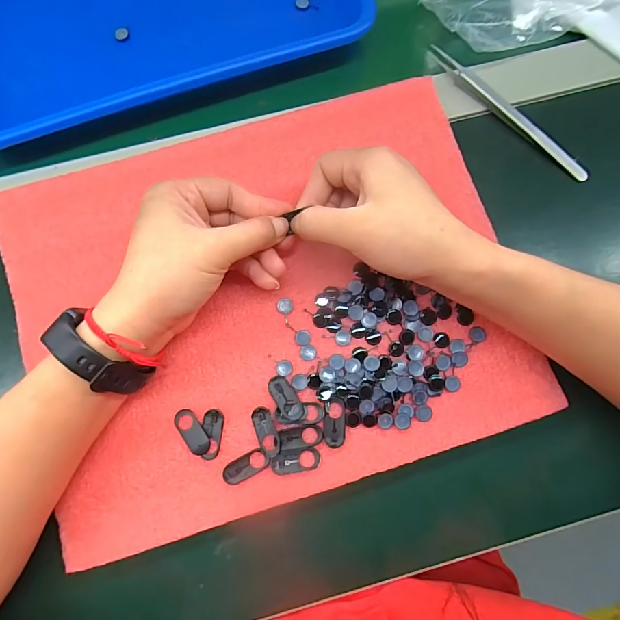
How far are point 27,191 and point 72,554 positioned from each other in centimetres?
24.8

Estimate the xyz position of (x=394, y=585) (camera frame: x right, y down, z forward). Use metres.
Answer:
(0.055, 0.178, 0.252)

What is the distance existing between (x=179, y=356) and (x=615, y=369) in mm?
278

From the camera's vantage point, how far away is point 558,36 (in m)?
0.314

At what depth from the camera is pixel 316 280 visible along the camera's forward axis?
27.8 cm

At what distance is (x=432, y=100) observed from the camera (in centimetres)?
30.0

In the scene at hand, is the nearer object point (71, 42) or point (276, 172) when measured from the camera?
point (276, 172)

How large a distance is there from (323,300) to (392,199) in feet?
0.295

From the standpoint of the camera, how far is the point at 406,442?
258 millimetres

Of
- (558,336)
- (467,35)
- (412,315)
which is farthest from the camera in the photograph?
(467,35)

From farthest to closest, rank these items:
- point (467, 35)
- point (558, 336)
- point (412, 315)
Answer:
point (467, 35)
point (412, 315)
point (558, 336)

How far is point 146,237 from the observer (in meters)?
0.212

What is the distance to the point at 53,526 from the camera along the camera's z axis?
249 millimetres

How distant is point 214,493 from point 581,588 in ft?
1.235

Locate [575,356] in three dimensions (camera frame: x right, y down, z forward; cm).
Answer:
(16.6, 2.9, 24.4)

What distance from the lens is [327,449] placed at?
0.257 meters

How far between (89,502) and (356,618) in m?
0.182

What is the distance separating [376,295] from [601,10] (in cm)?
31.7

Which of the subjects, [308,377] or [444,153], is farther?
[444,153]

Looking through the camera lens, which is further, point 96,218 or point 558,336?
point 96,218

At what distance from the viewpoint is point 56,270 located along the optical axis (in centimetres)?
27.6

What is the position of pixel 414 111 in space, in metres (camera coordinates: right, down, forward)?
(0.079, -0.151, 0.296)

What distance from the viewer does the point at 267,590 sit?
1.022 ft
